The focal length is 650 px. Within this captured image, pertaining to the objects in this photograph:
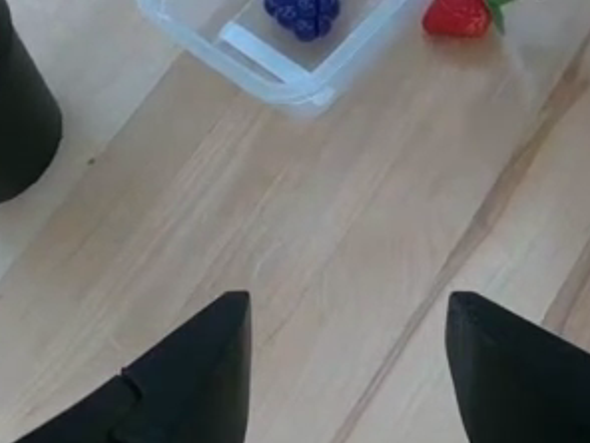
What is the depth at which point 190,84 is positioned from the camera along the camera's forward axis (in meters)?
0.354

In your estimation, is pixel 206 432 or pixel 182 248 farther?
pixel 182 248

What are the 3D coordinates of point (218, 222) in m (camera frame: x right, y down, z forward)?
(-0.038, 0.000, 0.320)

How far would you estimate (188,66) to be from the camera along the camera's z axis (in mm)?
359

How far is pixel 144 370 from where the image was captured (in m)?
0.076

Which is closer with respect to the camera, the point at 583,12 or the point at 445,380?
the point at 445,380

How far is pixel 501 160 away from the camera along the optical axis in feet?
0.999

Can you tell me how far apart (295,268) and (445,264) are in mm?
69

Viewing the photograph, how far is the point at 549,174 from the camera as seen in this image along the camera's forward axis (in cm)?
29.8

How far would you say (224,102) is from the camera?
0.346m

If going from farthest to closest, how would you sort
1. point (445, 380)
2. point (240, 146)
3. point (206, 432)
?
point (240, 146) > point (445, 380) > point (206, 432)

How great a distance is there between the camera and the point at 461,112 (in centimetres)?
31.7

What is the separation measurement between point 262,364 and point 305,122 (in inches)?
4.85

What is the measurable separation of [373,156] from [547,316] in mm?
108

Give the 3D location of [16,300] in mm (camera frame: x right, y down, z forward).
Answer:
(-141, 40, 326)

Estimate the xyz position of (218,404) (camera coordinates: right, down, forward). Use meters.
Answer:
(-0.009, 0.022, 0.079)

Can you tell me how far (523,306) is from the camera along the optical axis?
278 mm

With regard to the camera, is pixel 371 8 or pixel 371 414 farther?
pixel 371 8

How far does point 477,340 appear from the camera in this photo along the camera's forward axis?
0.090 meters

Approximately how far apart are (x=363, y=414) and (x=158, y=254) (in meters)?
0.125

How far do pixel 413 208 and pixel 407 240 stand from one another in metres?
0.016

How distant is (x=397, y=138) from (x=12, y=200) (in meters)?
0.208

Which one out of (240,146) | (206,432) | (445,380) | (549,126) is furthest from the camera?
(240,146)
